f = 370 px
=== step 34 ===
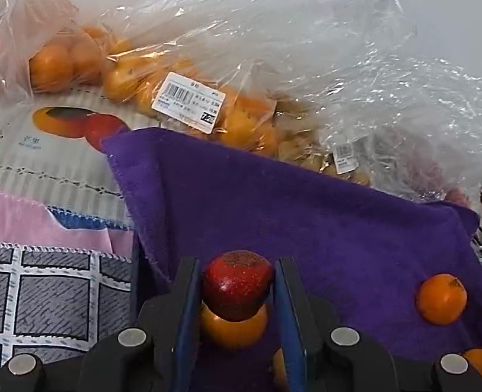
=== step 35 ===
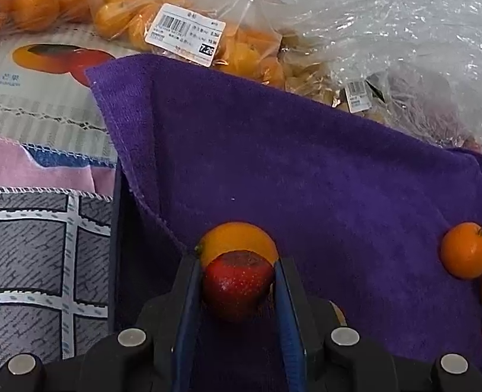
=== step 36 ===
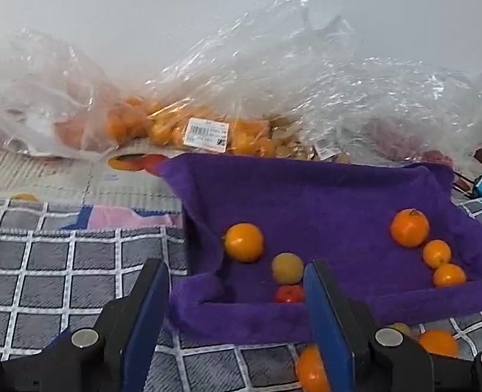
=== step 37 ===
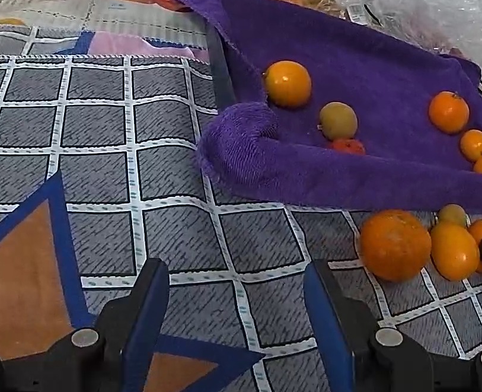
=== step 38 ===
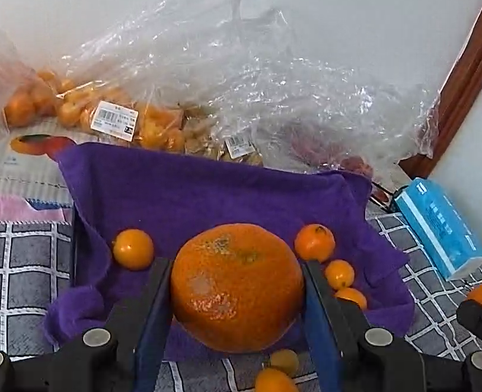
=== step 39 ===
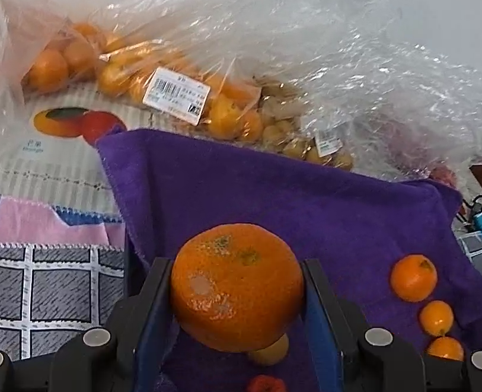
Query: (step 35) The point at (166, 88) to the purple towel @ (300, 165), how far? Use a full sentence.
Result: Taking depth into account, the point at (166, 88) and the purple towel @ (300, 165) are 10.1 cm apart.
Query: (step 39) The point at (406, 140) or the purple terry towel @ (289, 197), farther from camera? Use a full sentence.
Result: Of the two, the point at (406, 140) and the purple terry towel @ (289, 197), the farther is the point at (406, 140).
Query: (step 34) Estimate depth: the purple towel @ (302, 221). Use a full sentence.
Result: The range from the camera to the purple towel @ (302, 221) is 28.0 cm.
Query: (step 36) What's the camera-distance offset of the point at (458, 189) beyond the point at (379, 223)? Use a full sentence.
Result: Taking the point at (379, 223) as the reference, the point at (458, 189) is farther away by 9.7 cm.
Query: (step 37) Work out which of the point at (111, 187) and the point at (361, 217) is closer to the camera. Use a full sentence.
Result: In the depth comparison of the point at (111, 187) and the point at (361, 217), the closer one is the point at (111, 187).
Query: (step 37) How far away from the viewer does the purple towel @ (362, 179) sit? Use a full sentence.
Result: The camera sees the purple towel @ (362, 179) at a depth of 19.9 cm.
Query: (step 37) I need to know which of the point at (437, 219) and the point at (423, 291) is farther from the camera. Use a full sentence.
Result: Out of the point at (437, 219) and the point at (423, 291), the one further from the camera is the point at (437, 219).
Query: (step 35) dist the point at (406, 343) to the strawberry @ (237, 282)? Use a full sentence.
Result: Between the point at (406, 343) and the strawberry @ (237, 282), the distance is 12.8 cm.
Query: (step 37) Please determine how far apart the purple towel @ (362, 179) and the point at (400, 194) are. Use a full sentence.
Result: As the crow flies, the purple towel @ (362, 179) to the point at (400, 194) is 3.7 cm.
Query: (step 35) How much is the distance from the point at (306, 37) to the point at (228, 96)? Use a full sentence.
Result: The straight-line distance between the point at (306, 37) and the point at (228, 96) is 13.6 cm.
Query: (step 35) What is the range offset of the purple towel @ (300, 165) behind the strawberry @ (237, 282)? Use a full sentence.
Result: The camera's distance to the purple towel @ (300, 165) is greater than its distance to the strawberry @ (237, 282) by 13.1 cm.
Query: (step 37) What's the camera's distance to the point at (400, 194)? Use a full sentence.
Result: Measured from the camera, the point at (400, 194) is 21.5 cm away.
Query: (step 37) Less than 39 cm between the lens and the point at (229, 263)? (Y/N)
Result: Y.
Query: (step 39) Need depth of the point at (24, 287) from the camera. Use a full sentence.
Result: The point at (24, 287) lies at roughly 18.1 cm from the camera.
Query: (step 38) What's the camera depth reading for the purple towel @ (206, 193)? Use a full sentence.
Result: The distance between the camera and the purple towel @ (206, 193) comes out to 40.4 cm.
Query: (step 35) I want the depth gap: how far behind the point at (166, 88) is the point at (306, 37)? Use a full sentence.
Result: Measured from the camera, the point at (306, 37) sits behind the point at (166, 88) by 10.7 cm.
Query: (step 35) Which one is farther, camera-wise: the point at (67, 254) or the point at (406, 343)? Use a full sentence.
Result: Between the point at (67, 254) and the point at (406, 343), the object deeper in the scene is the point at (406, 343).
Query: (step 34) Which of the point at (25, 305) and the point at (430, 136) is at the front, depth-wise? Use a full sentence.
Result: Of the point at (25, 305) and the point at (430, 136), the one in front from the camera's view is the point at (25, 305).
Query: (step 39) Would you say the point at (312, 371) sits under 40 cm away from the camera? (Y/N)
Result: Y.
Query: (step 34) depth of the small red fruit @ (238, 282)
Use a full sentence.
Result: The camera is separated from the small red fruit @ (238, 282) by 10.9 cm.
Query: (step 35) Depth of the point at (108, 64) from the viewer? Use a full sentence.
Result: The distance between the lens and the point at (108, 64) is 17.9 cm.
